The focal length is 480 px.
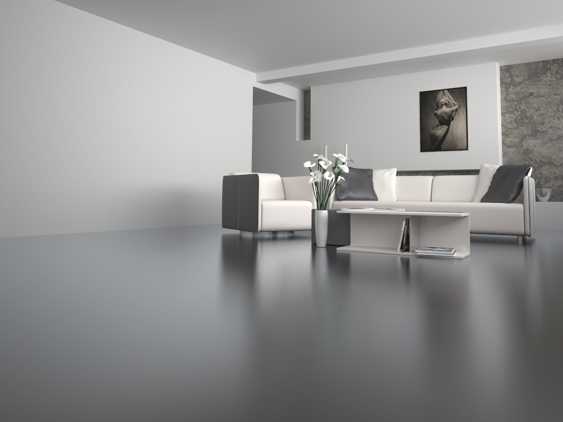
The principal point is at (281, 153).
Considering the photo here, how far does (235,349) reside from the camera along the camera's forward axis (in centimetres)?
136

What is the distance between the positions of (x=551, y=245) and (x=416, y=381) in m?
3.97

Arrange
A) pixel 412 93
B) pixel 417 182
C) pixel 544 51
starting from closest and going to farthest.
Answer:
pixel 417 182, pixel 544 51, pixel 412 93

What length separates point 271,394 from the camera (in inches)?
41.6

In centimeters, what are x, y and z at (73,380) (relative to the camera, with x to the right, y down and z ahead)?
(-48, 53, 112)

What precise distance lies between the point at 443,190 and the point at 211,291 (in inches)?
171

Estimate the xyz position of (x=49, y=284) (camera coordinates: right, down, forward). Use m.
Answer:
(-1.10, 0.63, 2.30)

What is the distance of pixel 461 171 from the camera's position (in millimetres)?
7796

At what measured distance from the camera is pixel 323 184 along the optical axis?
8846 millimetres

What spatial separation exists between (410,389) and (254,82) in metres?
7.34

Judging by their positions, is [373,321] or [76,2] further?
[76,2]

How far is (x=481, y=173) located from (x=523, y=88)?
2504 mm

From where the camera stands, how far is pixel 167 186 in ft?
21.2

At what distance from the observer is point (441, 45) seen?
653cm

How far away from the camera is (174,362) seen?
125cm

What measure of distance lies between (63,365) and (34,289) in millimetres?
1101

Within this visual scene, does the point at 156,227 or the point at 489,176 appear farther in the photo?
the point at 156,227

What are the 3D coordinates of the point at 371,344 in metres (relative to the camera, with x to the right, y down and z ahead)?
(0.27, 0.56, 1.42)

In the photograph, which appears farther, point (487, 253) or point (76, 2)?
point (76, 2)

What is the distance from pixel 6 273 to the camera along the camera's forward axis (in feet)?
8.48

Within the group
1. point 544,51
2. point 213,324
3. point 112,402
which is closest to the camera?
point 112,402

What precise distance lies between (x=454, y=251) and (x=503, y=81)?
4917 millimetres

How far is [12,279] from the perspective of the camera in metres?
2.42
